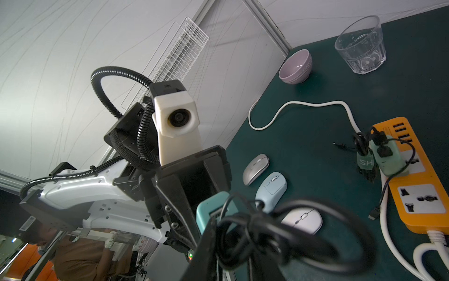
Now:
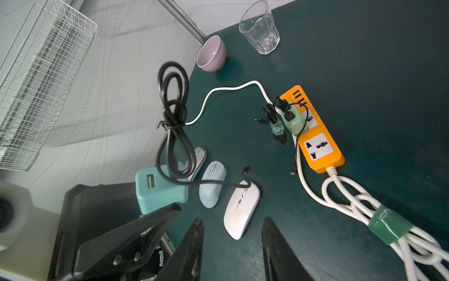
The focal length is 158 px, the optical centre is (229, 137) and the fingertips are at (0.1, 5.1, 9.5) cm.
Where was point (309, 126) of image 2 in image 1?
[410, 170]
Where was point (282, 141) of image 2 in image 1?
[367, 177]
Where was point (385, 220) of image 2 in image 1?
out of view
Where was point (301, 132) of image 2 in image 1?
[396, 174]
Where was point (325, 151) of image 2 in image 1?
[431, 208]
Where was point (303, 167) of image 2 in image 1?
[390, 215]
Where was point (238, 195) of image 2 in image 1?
[297, 215]
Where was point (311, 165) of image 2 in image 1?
[403, 218]
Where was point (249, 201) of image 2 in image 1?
[308, 226]
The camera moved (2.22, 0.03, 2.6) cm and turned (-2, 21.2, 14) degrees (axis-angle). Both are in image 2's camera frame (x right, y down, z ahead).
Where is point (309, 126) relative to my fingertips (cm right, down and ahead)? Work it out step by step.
Same point in image 1: (410, 170)
Lens distortion: small
Without the rotation = (410, 170) rotated by (2, -21.2, -14) degrees = (313, 129)
Disparity in x = 313 − 309 = 4 px, too small to triangulate
Depth ≈ 28.2 cm
Right of the camera ≈ 14.2 cm
Down from the camera ≈ -1.7 cm
From the fingertips = (right, down, depth) − fingertips = (14.2, -1.7, 28.2) − (0.1, 5.1, 9.5) = (14.1, -6.8, 18.7) cm
Between the fingers? no
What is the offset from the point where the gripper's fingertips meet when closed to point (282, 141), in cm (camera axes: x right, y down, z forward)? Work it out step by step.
Same point in image 1: (367, 177)
Lens distortion: small
Without the rotation = (367, 177) rotated by (2, -21.2, -14) degrees = (290, 143)
Disparity in x = 290 − 282 = 8 px, too small to triangulate
Depth ≈ 25.1 cm
Right of the camera = (x − centre x) × depth ÷ focal length = (282 − 229) × 25.1 ÷ 158 = 8.4 cm
Down from the camera = (y − centre y) × depth ÷ focal length = (141 − 137) × 25.1 ÷ 158 = 0.6 cm
From the fingertips = (right, down, depth) − fingertips = (8.4, 0.6, 25.1) − (0.1, 5.1, 9.5) = (8.3, -4.5, 15.6) cm
Between the fingers? no
